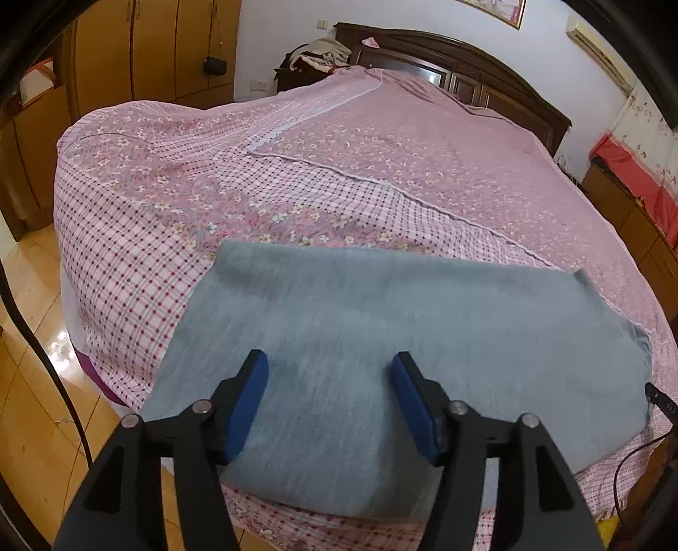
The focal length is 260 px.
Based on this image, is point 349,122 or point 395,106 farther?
point 395,106

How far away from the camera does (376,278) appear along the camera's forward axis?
0.495 ft

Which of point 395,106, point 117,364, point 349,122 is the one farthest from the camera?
point 395,106

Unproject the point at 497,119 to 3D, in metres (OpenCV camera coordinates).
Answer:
(1.123, -1.121, 1.162)

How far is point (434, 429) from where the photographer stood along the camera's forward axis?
67 mm

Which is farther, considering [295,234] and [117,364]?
[295,234]

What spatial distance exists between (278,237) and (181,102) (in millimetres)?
2032

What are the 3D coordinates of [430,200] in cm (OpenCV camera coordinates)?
(10.7, -9.2, 24.3)

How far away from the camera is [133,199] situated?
129mm

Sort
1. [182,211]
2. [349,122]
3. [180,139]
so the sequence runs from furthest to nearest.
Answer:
1. [349,122]
2. [180,139]
3. [182,211]

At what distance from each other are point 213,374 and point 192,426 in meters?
0.04

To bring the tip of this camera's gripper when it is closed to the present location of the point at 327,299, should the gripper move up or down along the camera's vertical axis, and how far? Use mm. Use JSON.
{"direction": "up", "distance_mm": 30}

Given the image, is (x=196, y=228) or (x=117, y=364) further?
(x=196, y=228)

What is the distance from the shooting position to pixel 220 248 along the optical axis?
0.15 metres

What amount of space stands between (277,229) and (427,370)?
5.22 inches

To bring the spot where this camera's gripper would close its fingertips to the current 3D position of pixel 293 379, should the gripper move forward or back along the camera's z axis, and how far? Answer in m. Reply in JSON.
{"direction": "back", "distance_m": 0.023}

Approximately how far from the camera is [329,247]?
16.1 cm

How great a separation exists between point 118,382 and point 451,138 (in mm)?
704

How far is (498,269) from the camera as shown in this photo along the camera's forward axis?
6.71 inches

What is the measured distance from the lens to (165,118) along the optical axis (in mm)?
193

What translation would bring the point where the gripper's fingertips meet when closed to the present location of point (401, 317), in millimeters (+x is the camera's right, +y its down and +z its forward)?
(40, -20, 5)

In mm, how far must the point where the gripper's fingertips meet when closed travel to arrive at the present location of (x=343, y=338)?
16

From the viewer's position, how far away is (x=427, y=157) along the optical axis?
342 millimetres

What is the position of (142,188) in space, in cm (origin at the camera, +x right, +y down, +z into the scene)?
(-13.4, -7.3, 14.2)

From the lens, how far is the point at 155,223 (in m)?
0.13

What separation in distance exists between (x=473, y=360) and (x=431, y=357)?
27mm

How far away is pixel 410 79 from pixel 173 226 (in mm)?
1781
